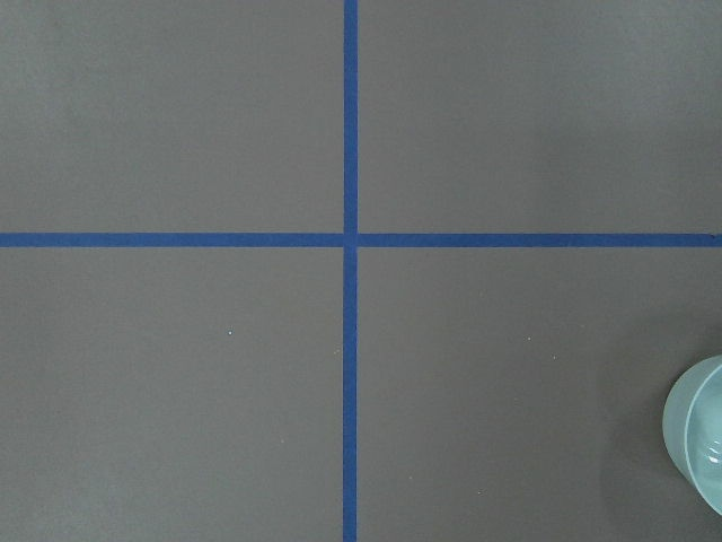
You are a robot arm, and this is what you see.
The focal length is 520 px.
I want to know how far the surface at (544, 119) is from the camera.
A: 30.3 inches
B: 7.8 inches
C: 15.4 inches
C: 15.4 inches

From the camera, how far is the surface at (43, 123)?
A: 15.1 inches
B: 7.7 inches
A: 15.1 inches

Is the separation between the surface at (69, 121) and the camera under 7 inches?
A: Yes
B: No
B: No

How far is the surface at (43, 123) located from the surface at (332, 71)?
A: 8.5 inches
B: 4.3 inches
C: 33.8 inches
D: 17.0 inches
A: 8.5 inches

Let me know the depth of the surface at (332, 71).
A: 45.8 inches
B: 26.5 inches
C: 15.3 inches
C: 15.3 inches

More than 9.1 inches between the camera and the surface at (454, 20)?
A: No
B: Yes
B: Yes

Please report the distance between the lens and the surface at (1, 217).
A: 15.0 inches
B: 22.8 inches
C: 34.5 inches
A: 15.0 inches

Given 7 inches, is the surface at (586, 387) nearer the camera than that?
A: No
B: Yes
A: No

